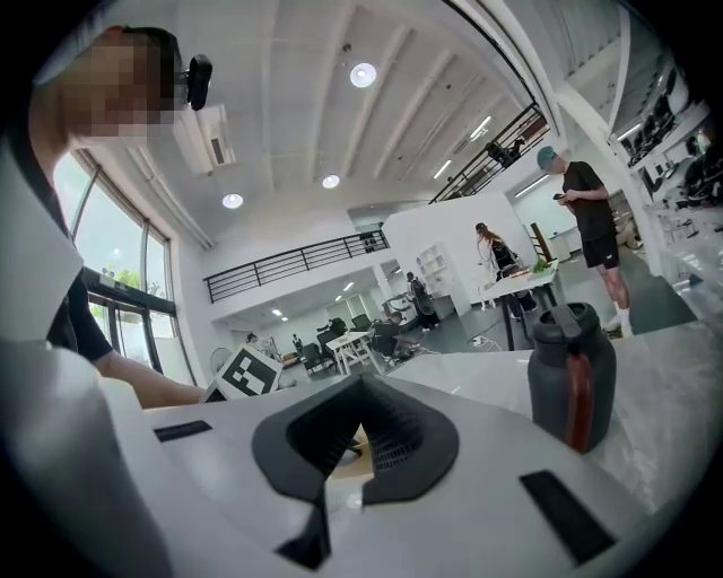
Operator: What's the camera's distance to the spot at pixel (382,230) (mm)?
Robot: 5998 millimeters
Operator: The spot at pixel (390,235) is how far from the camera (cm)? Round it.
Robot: 565 centimeters
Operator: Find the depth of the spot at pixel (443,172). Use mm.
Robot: 7036 millimeters
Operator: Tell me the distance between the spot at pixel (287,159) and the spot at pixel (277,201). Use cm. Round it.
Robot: 144 centimeters
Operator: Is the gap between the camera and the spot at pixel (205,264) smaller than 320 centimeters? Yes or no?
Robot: no
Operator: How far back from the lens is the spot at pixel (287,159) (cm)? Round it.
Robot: 419 centimeters
